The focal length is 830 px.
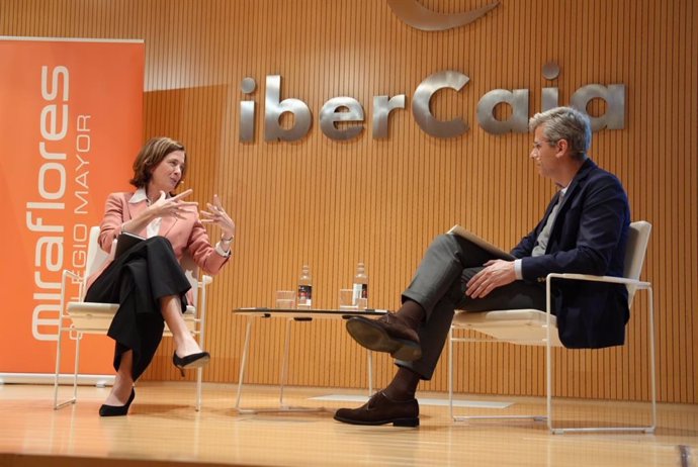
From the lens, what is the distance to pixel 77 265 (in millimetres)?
5699

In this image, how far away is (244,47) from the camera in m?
6.30

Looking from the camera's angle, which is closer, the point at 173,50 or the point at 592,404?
the point at 592,404

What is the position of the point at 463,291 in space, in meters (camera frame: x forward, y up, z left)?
(3.27, -0.23, -0.45)

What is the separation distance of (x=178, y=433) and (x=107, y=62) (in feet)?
12.5

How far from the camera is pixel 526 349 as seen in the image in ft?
18.4

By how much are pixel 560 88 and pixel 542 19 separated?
0.51 metres

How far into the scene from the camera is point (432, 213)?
19.2 feet

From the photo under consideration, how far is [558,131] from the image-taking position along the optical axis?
353 centimetres

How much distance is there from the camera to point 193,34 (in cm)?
637

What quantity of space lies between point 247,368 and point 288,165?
152 centimetres

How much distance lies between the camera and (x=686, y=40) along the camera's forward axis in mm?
5504

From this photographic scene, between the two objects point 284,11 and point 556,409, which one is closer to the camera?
point 556,409

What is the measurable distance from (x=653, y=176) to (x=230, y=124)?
303 centimetres

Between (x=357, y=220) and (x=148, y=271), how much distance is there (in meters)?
2.72

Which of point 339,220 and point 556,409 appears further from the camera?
point 339,220

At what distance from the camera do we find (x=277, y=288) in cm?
605

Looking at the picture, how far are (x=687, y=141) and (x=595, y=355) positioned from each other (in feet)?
5.00

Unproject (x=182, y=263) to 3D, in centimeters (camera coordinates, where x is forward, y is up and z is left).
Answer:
(412, -15, 82)

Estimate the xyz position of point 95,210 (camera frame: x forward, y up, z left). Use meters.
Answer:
(5.78, 0.16, 1.76)

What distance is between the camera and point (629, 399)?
5.36 m
